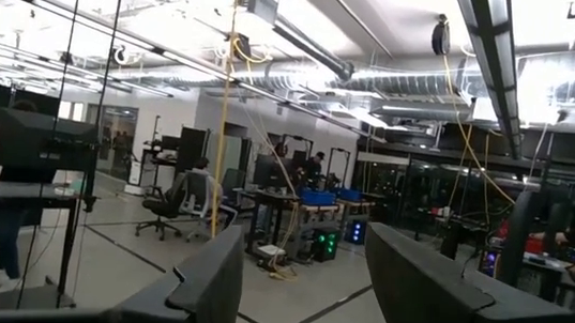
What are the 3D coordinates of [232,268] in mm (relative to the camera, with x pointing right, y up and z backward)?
(-14, -27, -86)

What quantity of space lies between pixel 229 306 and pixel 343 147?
616.0 centimetres

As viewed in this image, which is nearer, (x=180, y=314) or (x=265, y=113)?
(x=180, y=314)

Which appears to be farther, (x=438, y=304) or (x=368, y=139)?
(x=368, y=139)

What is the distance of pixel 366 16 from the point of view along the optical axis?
401.8cm

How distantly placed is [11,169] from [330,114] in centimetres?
474.6

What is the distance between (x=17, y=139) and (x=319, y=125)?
15.181 ft

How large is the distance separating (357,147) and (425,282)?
244.43 inches

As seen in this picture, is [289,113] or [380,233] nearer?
[380,233]

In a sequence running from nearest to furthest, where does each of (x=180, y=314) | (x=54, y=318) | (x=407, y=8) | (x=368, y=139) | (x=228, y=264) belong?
(x=54, y=318), (x=180, y=314), (x=228, y=264), (x=407, y=8), (x=368, y=139)

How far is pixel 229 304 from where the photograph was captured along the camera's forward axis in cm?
8.3

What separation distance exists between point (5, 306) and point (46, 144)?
1.233m

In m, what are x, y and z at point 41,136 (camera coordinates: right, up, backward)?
(-1.685, 0.172, -2.276)

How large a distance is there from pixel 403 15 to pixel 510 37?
2.030m

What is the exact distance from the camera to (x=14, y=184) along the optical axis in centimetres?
229.3

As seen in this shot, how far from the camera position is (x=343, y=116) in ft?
20.156

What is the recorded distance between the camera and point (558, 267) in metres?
2.760

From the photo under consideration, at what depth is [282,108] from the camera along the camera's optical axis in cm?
615.5

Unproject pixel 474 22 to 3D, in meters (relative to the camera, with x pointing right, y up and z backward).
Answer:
(0.984, 0.728, -1.883)

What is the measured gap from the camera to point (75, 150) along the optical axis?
242.3cm

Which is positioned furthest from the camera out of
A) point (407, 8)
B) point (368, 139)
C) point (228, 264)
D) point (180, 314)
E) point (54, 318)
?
point (368, 139)

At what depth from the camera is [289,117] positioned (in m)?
6.141

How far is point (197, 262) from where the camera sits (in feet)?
0.244
